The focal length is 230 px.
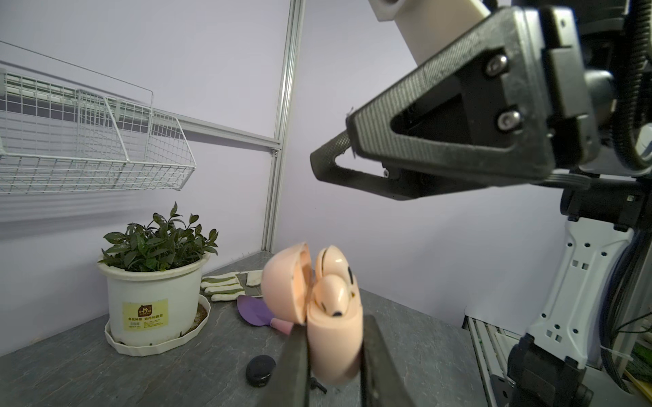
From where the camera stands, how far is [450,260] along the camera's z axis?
0.692m

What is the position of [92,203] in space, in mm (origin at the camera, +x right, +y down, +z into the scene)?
(-459, 5, 440)

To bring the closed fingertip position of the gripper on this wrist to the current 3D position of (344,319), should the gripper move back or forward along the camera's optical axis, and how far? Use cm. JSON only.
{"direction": "back", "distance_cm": 1.8}

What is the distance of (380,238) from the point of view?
0.768m

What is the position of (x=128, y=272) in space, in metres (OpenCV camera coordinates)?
(-0.311, 0.104, 0.351)

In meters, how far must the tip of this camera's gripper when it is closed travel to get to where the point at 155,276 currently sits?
0.389

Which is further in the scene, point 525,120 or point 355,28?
point 355,28

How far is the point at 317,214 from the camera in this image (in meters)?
0.855

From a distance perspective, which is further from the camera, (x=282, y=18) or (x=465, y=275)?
(x=282, y=18)

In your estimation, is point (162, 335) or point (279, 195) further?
point (279, 195)

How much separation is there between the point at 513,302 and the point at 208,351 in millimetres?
768

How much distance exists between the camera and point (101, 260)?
35.6cm

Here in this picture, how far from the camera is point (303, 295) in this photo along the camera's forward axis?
0.277ft

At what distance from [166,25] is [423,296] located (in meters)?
0.929

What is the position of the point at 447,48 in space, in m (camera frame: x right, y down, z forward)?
(0.045, -0.054, 0.087)

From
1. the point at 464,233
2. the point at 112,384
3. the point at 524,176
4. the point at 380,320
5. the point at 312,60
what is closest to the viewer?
the point at 524,176

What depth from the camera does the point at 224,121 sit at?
651mm

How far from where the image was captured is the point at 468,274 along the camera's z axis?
67.7 centimetres

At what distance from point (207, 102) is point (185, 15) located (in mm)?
170

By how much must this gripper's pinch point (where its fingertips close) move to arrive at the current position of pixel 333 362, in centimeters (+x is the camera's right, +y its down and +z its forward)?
(0.2, -0.2, -2.0)

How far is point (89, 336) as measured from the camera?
402 millimetres

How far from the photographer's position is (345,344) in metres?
0.074

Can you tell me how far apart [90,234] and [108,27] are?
1.166 feet

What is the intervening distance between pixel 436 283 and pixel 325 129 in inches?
23.67

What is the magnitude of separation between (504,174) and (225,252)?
801mm

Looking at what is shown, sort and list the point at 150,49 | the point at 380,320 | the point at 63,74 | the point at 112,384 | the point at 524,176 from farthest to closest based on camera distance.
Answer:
the point at 380,320
the point at 150,49
the point at 63,74
the point at 112,384
the point at 524,176

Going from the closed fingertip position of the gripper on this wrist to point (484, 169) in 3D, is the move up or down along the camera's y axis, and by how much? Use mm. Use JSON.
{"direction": "up", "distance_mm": 62}
